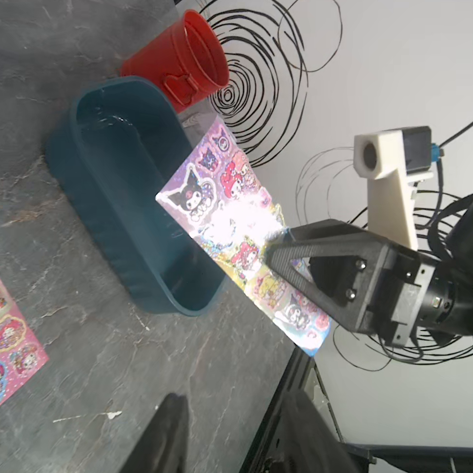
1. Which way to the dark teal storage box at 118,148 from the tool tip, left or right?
left
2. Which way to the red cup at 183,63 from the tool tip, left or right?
left
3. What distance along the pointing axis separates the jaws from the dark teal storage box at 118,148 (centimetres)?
32.8 cm
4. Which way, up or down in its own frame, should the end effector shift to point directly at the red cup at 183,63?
up
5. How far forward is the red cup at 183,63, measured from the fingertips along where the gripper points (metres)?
0.370 m
